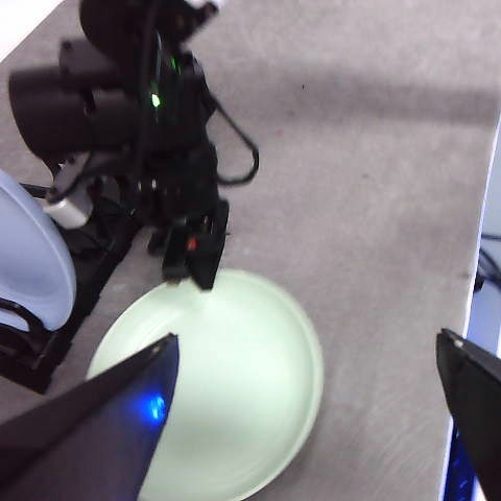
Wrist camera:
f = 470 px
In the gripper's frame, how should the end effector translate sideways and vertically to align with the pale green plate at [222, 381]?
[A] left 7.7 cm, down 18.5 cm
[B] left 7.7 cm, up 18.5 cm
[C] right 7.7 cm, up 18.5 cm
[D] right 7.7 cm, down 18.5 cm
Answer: A
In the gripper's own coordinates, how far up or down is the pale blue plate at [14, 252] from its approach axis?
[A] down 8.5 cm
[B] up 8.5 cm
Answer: A
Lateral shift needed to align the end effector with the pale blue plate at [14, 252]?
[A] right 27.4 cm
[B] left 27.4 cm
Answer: B
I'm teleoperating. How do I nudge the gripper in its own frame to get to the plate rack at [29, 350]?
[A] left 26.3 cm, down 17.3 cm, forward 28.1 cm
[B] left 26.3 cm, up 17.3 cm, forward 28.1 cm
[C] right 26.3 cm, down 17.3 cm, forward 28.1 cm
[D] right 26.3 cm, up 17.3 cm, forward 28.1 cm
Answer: A
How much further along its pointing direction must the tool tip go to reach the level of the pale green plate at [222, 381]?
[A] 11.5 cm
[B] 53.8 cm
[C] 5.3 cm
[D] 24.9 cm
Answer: D
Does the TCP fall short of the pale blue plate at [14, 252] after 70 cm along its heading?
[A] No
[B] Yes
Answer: A
